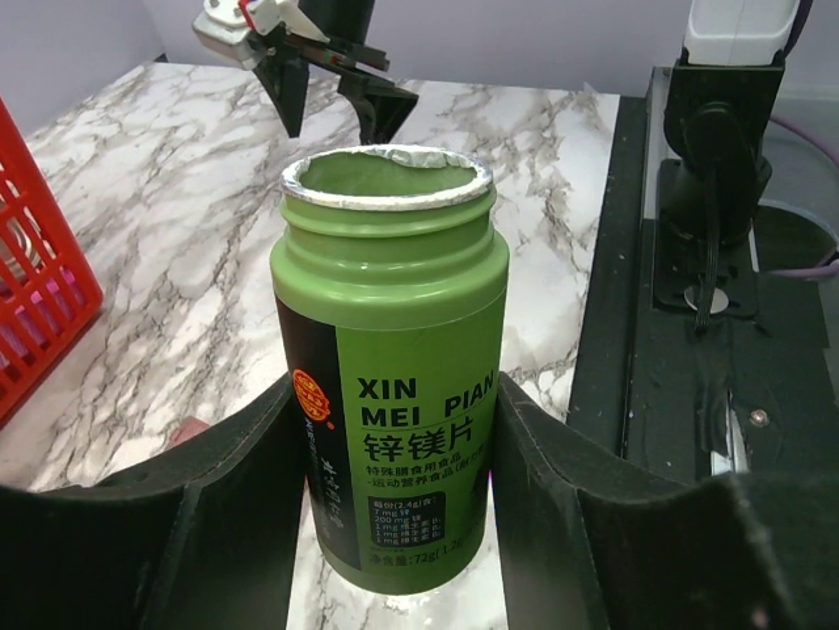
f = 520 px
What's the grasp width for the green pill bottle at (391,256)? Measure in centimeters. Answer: 4
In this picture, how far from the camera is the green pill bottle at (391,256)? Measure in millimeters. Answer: 86
